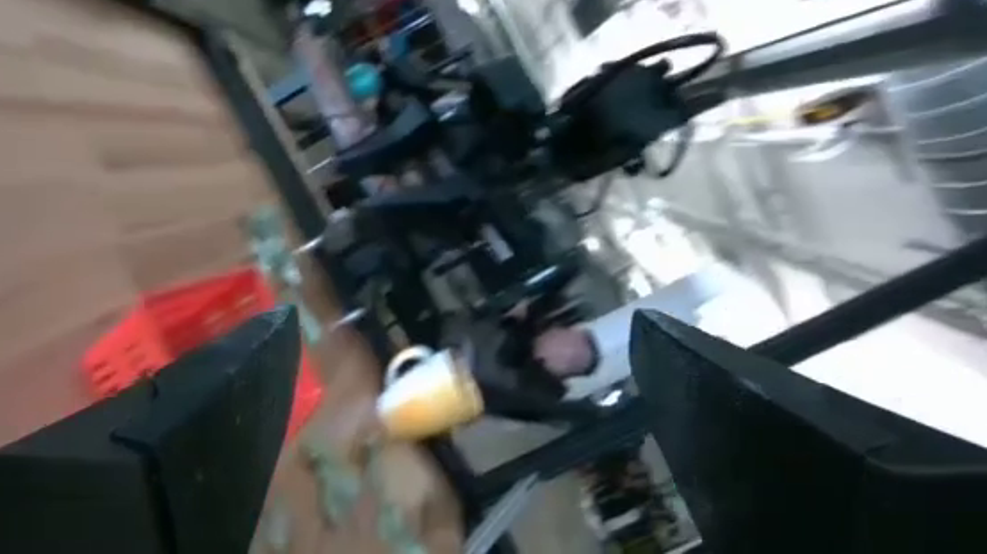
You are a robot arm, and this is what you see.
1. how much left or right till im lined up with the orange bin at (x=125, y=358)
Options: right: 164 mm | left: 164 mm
left: 164 mm
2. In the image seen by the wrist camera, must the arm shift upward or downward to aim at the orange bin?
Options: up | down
down
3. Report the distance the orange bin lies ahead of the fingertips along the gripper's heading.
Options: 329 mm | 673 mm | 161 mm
161 mm
